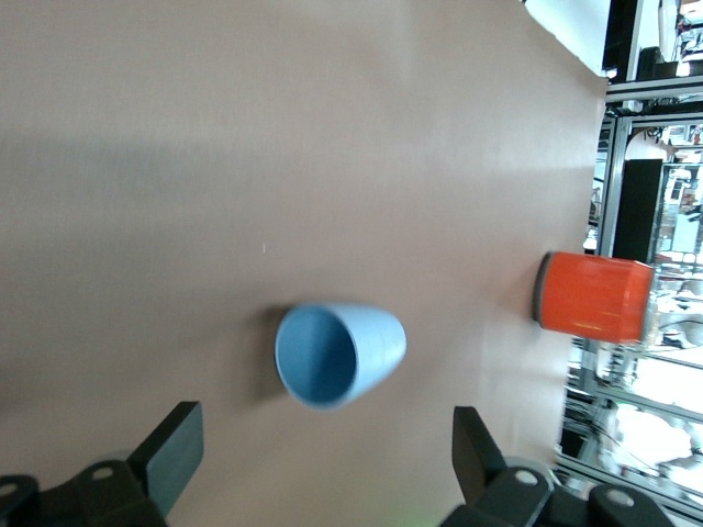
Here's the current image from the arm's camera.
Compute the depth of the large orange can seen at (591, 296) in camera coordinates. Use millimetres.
838 millimetres
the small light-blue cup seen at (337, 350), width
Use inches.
3.2 inches
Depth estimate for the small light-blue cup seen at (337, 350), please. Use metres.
0.374 metres
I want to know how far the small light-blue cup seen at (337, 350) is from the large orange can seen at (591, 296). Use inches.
26.4 inches
